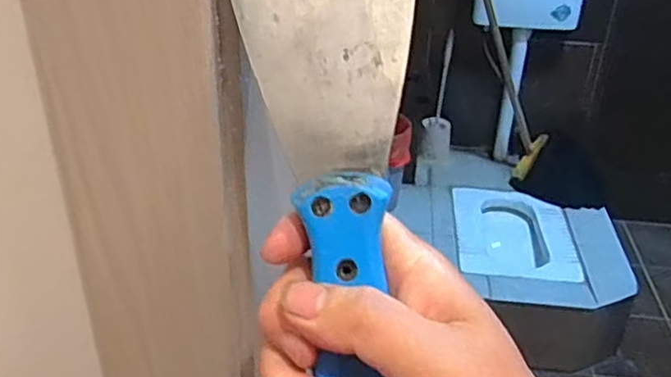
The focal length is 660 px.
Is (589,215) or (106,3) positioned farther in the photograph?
(589,215)

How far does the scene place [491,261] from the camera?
2134 millimetres

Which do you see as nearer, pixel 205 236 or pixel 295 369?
pixel 295 369

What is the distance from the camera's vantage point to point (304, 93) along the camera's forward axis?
9.33 inches

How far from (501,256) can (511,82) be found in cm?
69.3

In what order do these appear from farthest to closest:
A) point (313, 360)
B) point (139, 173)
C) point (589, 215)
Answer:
1. point (589, 215)
2. point (139, 173)
3. point (313, 360)

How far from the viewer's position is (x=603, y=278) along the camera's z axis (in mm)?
1982

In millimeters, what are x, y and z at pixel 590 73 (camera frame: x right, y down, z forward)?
(964, -435, 2475)

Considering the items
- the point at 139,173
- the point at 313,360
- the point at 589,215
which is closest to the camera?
the point at 313,360

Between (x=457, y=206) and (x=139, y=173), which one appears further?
(x=457, y=206)

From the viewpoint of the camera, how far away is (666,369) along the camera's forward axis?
6.592 feet

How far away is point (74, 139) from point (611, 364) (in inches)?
81.32

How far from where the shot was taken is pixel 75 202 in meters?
0.282

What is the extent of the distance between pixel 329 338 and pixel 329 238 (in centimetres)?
3.5

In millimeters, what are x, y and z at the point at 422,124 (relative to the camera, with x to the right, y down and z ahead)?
(333, -243, 2516)

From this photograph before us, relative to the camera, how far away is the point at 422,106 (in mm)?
2501

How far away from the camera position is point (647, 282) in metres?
2.390

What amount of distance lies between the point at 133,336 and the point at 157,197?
0.084 meters

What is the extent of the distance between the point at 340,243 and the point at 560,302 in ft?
6.066

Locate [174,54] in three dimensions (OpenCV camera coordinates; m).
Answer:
(-0.060, -0.050, 0.245)

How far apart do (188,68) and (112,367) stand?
0.564ft

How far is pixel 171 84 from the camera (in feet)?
0.823

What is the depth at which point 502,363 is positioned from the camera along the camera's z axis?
20.9 cm
